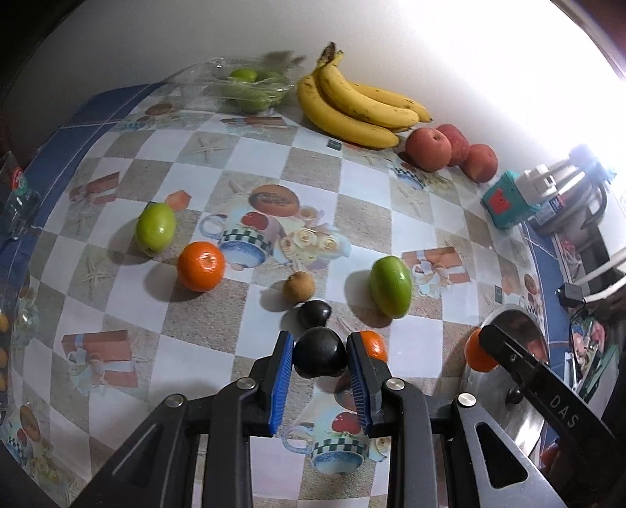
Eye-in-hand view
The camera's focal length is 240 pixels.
**To get the dark round fruit at column 320, row 350 sharp after focusing on the green fruit at column 390, row 277, would the focus have to move farther out?
a. yes
b. no**
b

**In a depth map where nearer surfaces are rendered brighter, which of the dark round fruit at column 320, row 350 or the green fruit at column 390, row 277 would appear darker?
a. the dark round fruit
b. the green fruit**
b

